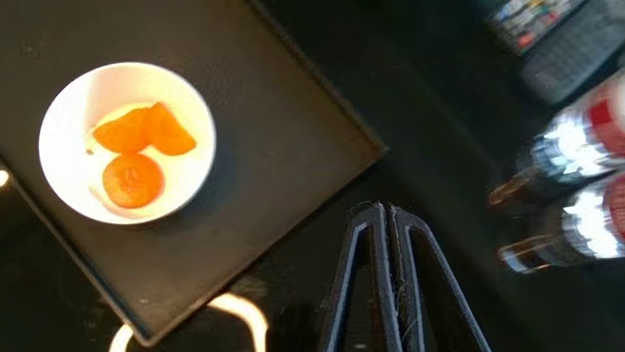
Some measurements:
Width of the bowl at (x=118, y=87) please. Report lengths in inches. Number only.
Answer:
4.9
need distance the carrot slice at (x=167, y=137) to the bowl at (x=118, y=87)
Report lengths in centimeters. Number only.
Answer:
5.1
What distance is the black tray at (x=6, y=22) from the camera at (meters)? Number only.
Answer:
0.417
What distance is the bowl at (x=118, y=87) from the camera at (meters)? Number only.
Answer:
0.390
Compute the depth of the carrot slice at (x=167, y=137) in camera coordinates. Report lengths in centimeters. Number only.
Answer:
41.1
